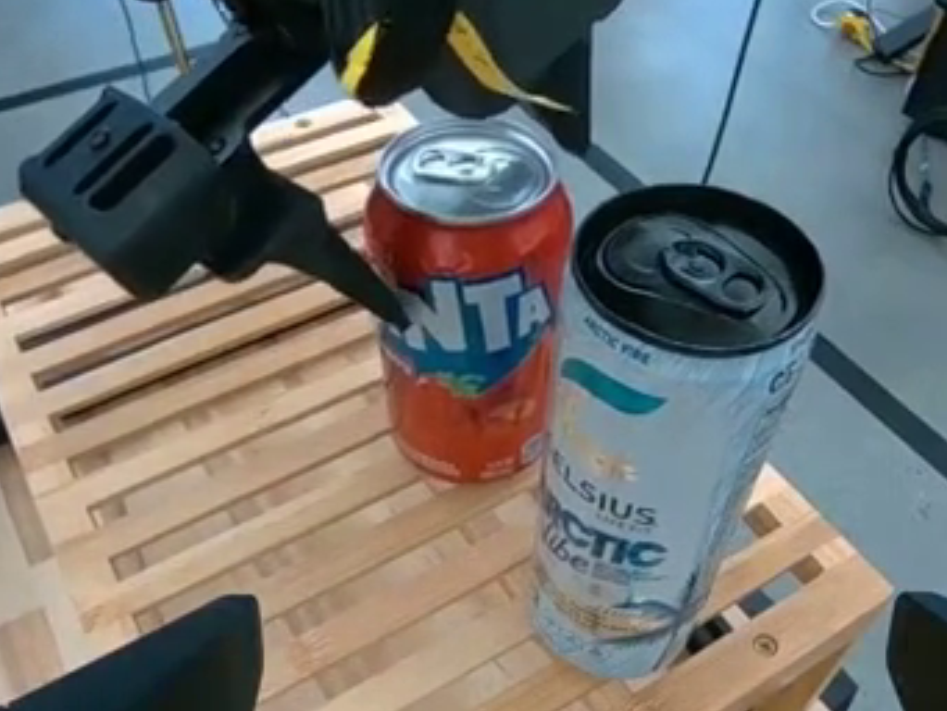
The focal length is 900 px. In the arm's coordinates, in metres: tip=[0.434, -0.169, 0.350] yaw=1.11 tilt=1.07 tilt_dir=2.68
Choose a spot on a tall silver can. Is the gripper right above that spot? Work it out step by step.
Tall silver can: pixel (662, 442)
Going straight down, the gripper lands: below the picture
Gap right in the picture ≈ 0.026 m
Gap up in the picture ≈ 0.079 m
Picture right, in the arm's axes = (cos(yaw), sin(yaw)) = (cos(1.11), sin(1.11)) = (0.445, 0.896)
Picture up, in the arm's axes = (-sin(yaw), cos(yaw)) = (-0.896, 0.445)
Move = gap right × picture right + gap up × picture up = 0.026 × (0.445, 0.896) + 0.079 × (-0.896, 0.445) = (-0.059, 0.058) m
Goal = tip + move = (0.434, -0.169) + (-0.059, 0.058) = (0.375, -0.111) m
Length of the move = √((-0.059)² + 0.058²) = 0.083 m
Lined up (within 0.02 m)? 0.083 ≥ 0.02, so no
